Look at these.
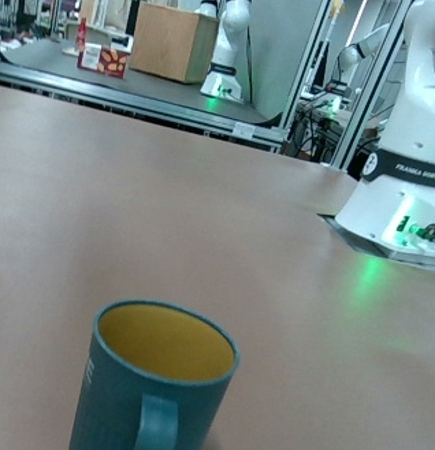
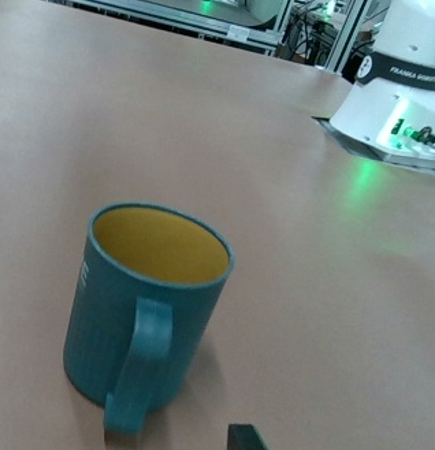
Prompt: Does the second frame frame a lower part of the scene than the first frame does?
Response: Yes.

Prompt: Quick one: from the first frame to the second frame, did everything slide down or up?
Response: Up.

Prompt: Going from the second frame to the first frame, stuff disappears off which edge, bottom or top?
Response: Bottom.

